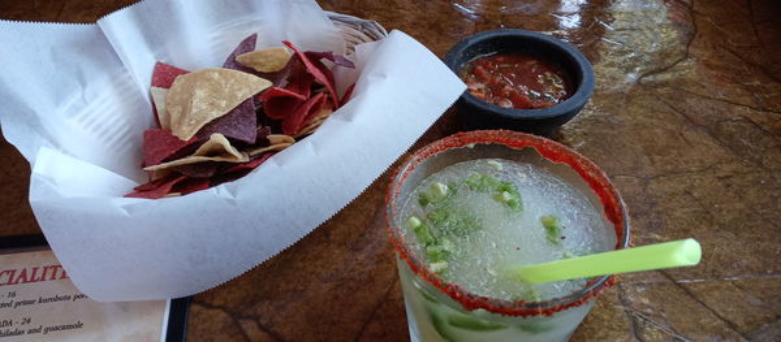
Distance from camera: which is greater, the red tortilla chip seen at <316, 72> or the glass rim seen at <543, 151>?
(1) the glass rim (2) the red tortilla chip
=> (2) the red tortilla chip
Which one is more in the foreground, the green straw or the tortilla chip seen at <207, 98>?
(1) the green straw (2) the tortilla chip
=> (1) the green straw
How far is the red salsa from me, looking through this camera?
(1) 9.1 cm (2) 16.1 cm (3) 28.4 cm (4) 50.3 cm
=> (4) 50.3 cm
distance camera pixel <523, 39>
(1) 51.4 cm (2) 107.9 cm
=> (1) 51.4 cm
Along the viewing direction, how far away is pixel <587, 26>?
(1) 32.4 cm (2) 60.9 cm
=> (2) 60.9 cm
